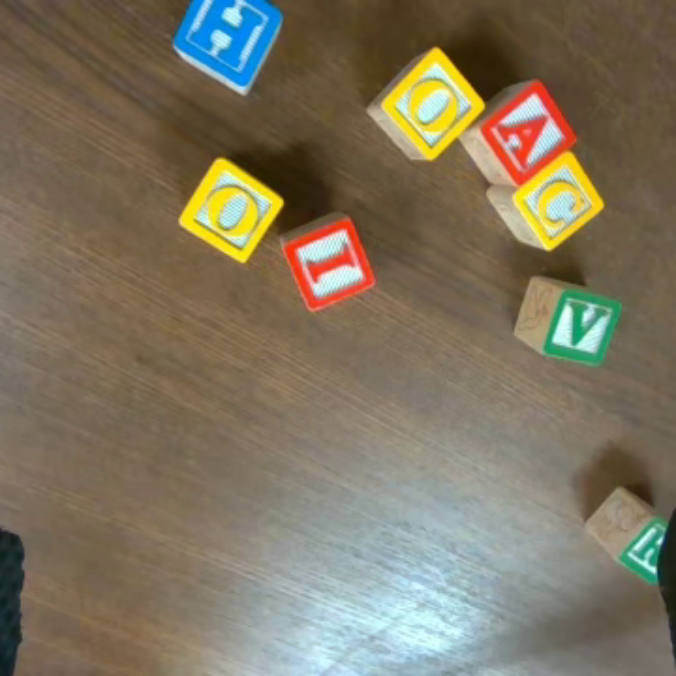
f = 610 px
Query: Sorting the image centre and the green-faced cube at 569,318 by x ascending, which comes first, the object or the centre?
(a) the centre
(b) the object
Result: a
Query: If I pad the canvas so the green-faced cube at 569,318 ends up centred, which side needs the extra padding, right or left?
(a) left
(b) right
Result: b
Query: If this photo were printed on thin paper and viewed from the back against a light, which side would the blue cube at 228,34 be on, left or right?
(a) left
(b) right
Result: b
